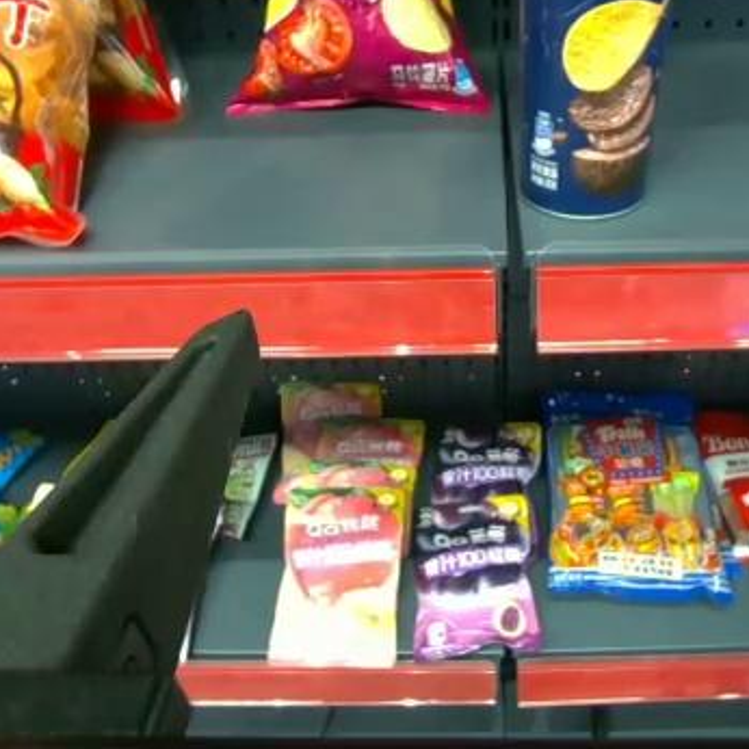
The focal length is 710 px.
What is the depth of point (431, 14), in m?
0.424
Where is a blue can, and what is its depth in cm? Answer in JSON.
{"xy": [596, 11], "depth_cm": 28.6}
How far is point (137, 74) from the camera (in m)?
0.450
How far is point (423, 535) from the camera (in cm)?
68.6
